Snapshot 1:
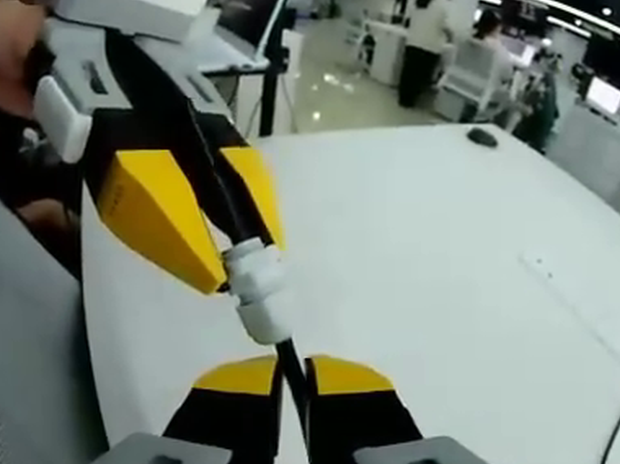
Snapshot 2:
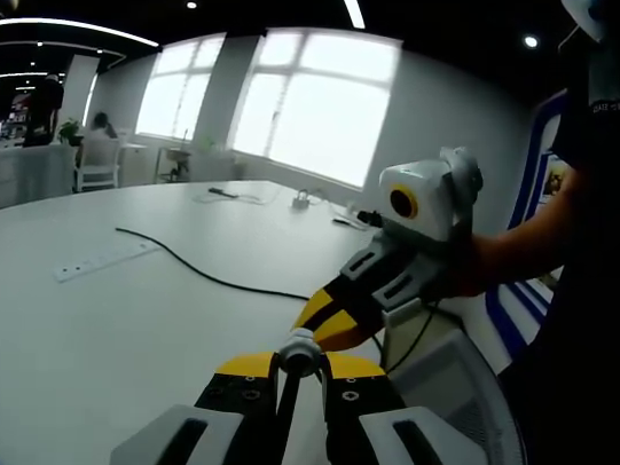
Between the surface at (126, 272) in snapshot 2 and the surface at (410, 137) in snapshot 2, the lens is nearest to the surface at (126, 272) in snapshot 2.
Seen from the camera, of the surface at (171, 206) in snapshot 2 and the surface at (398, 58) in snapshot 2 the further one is the surface at (398, 58) in snapshot 2.
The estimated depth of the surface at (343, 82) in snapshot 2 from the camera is 231.2 cm.
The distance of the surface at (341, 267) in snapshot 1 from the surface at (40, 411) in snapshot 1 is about 35.1 cm.
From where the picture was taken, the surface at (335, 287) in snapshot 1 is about 38.5 cm away.
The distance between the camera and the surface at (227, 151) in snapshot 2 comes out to 292.8 cm.
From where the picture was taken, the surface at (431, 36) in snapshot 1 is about 275.7 cm away.
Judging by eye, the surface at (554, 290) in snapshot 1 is 43.2 cm from the camera.
